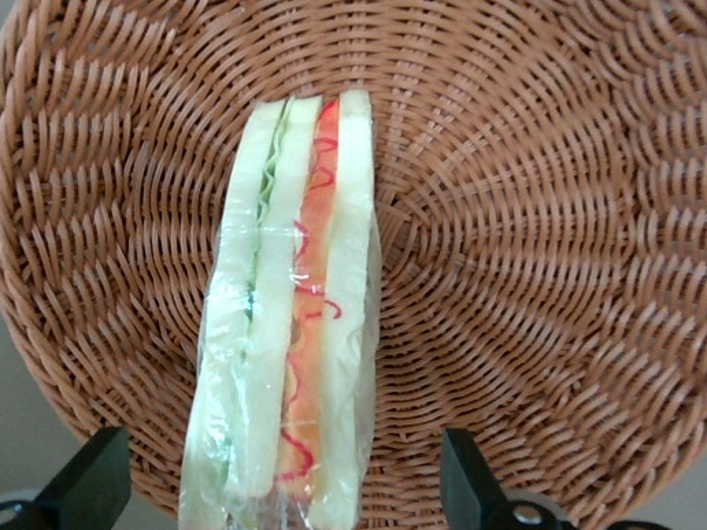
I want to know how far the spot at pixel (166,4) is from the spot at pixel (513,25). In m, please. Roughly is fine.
0.13 m
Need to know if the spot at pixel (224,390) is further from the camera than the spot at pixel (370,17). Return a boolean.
False
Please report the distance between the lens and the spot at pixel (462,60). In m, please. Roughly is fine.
0.21 m
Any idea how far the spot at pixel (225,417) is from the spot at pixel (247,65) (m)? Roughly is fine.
0.14 m
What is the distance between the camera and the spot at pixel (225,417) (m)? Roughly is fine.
0.15 m
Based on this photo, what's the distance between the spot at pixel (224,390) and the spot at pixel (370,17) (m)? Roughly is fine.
0.15 m
